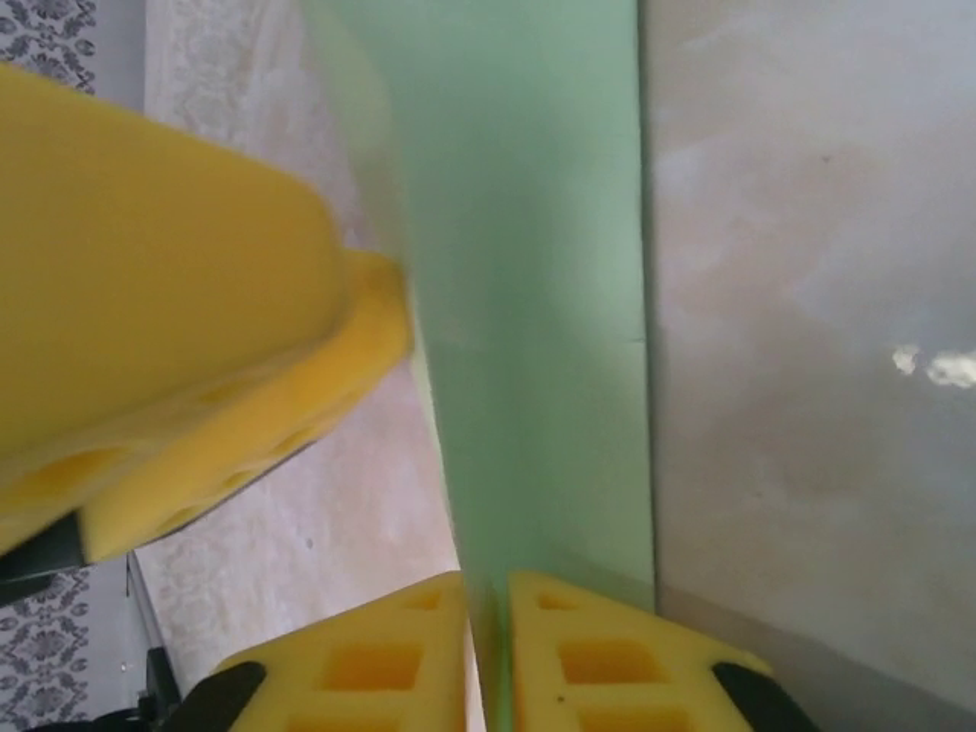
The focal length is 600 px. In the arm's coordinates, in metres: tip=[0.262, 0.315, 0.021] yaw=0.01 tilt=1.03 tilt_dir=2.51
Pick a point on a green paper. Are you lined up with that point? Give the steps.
Green paper: at (534, 305)
Spot straight below the gripper: (492, 598)
Error right in the picture ≈ 0.006 m
Error up in the picture ≈ 0.046 m
Picture right, in the arm's axes = (cos(yaw), sin(yaw)) = (cos(0.01), sin(0.01)) = (1.000, 0.010)
Picture up, in the arm's axes = (-sin(yaw), cos(yaw)) = (-0.010, 1.000)
Move = error right * picture right + error up * picture up = 0.006 * (1.000, 0.010) + 0.046 * (-0.010, 1.000) = (0.006, 0.046) m
New position = tip + move = (0.262, 0.315) + (0.006, 0.046) = (0.268, 0.361) m
Distance to move = sqrt(0.006^2 + 0.046^2) = 0.046 m
Lined up (within 0.02 m)? 0.046 >= 0.02, so no
